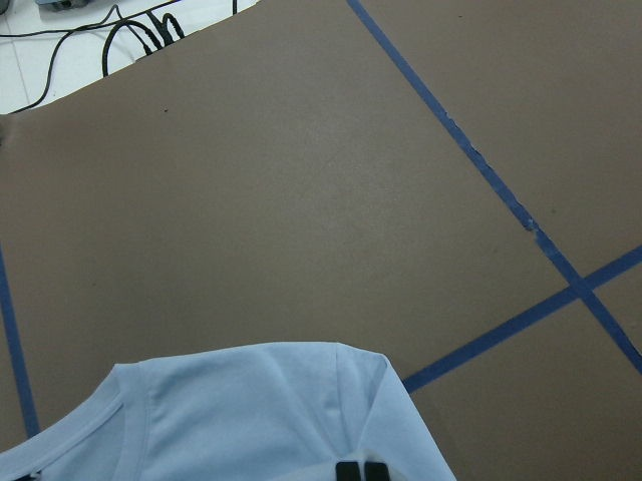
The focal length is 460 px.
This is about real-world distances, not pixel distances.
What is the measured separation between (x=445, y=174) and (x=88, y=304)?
0.308 m

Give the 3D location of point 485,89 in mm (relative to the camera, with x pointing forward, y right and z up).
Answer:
(405, 142, 131)

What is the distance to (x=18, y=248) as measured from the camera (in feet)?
1.330

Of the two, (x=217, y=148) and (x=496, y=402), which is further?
(x=217, y=148)

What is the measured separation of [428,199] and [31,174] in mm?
366

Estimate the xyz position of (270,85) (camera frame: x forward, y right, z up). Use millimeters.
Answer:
(440, -49, 146)

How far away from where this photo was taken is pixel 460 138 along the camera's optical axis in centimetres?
38.9

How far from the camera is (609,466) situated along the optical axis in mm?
282

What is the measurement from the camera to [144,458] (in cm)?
32.0

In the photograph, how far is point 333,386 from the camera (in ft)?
1.058

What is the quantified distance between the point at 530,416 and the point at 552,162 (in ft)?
0.639

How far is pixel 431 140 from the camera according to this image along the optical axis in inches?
15.44

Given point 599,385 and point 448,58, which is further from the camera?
point 448,58

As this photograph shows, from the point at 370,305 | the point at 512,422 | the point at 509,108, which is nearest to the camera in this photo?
the point at 512,422

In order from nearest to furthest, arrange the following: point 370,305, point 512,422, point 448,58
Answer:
point 512,422 < point 370,305 < point 448,58

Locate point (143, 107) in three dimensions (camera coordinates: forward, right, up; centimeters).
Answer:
(45.0, -17.3, 12.8)

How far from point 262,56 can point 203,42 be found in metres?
0.069

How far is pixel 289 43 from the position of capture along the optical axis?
18.02 inches

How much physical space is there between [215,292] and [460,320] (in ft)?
0.613

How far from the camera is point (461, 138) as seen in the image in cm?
38.9

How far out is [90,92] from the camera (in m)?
0.467

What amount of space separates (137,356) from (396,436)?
19.9cm

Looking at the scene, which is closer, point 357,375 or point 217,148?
point 357,375
